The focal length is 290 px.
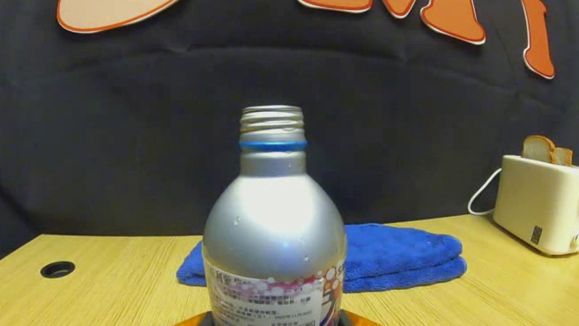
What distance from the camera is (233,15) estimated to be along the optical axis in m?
0.329

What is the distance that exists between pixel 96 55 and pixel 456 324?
550mm

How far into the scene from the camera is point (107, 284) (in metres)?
0.245

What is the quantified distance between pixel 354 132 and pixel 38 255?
1.726ft

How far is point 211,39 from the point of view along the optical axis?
0.334 m

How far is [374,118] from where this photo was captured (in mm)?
400

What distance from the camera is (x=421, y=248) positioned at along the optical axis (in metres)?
0.288

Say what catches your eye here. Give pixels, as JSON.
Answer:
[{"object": "water bottle", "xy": [274, 263]}]

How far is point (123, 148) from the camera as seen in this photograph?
35.2cm

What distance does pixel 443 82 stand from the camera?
0.406 m

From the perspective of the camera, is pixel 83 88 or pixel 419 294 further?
pixel 83 88

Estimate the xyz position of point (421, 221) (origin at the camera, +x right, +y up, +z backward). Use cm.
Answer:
(24.7, -11.6, -47.2)

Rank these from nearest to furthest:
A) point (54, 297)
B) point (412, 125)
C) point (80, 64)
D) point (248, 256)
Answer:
1. point (248, 256)
2. point (54, 297)
3. point (80, 64)
4. point (412, 125)

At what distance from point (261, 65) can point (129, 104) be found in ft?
0.616

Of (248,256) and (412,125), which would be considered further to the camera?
(412,125)

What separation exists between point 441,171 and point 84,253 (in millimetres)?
600

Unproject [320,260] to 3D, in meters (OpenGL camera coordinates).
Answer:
(0.011, -0.037, -0.090)

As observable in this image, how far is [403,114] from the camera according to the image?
40.4cm
